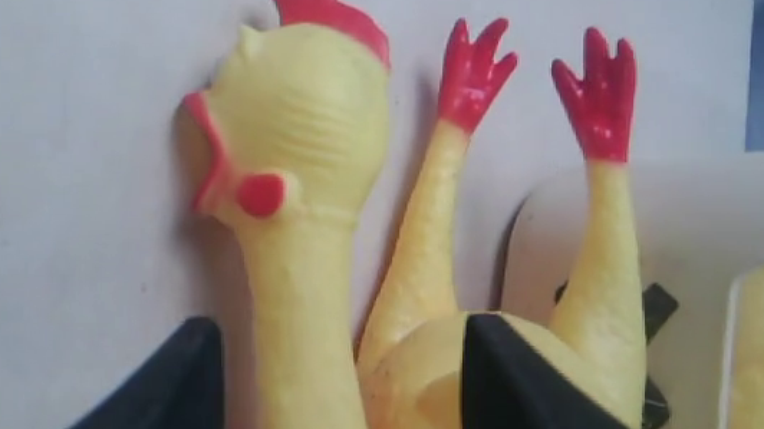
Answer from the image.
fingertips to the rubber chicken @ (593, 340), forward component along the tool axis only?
9.1 centimeters
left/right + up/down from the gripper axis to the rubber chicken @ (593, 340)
right 8.1 centimeters and down 5.5 centimeters
